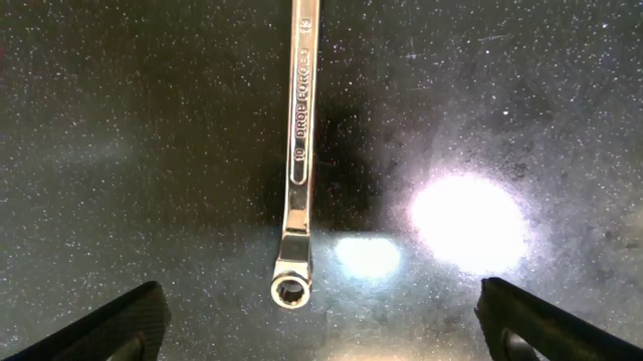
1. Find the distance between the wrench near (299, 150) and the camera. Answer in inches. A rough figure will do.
6 inches.
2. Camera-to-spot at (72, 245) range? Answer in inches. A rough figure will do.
6 inches.
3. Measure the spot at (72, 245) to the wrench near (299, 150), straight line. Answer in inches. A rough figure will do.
5 inches.
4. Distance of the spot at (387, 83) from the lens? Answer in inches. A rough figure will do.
6 inches.
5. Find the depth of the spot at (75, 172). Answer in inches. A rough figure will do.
6 inches.
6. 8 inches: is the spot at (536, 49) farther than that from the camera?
No.
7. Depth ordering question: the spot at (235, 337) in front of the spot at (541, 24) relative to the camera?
No.
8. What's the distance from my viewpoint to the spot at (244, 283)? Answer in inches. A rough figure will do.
6 inches.
